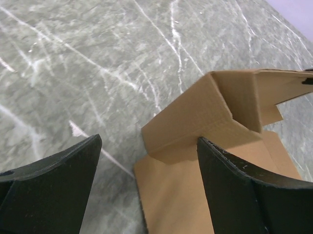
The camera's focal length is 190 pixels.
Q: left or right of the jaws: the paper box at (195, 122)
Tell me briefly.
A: Relative to the end effector, the paper box at (195, 122) falls on the right.
